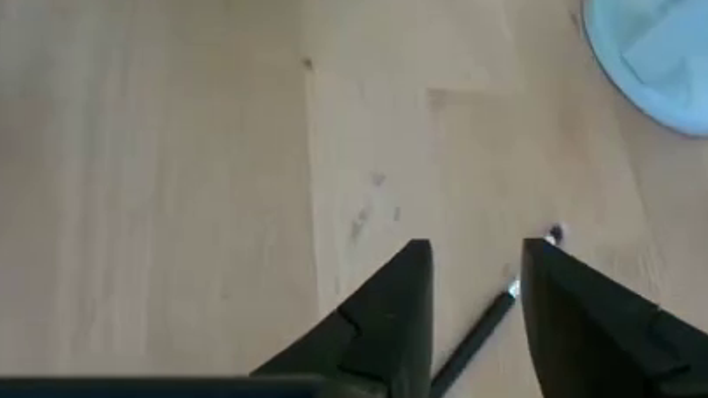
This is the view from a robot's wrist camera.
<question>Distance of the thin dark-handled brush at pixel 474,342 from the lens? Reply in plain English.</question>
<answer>The distance between the camera and the thin dark-handled brush at pixel 474,342 comes out to 18.2 centimetres.</answer>
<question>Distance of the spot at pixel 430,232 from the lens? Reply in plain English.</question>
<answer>The distance between the camera and the spot at pixel 430,232 comes out to 19.5 centimetres.</answer>
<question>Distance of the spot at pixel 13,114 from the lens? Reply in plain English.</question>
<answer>The distance between the camera and the spot at pixel 13,114 comes out to 17.2 centimetres.</answer>
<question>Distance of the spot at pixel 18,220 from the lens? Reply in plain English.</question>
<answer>The distance between the camera and the spot at pixel 18,220 comes out to 16.2 centimetres.</answer>
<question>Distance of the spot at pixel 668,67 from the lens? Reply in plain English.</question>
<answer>The distance between the camera and the spot at pixel 668,67 comes out to 22.6 centimetres.</answer>
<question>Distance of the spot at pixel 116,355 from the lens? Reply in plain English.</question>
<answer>The distance between the camera and the spot at pixel 116,355 comes out to 15.7 centimetres.</answer>
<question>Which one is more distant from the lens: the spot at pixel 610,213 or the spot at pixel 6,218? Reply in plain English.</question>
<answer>Looking at the spot at pixel 610,213 and the spot at pixel 6,218, the one further back is the spot at pixel 610,213.</answer>
